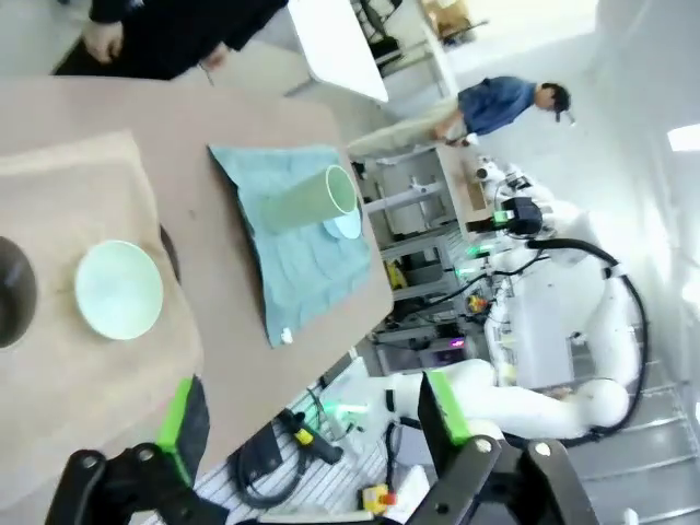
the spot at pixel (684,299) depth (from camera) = 2.77 m
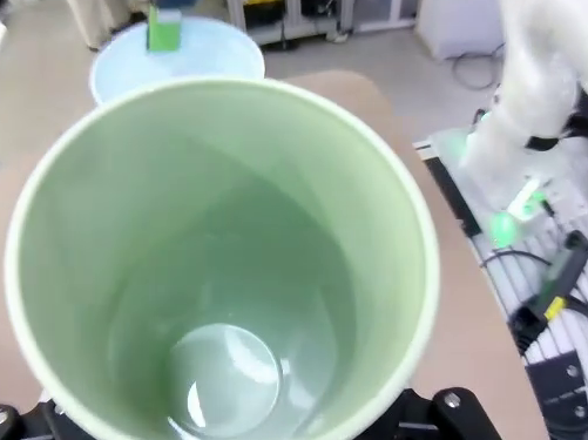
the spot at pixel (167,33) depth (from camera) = 0.27 m
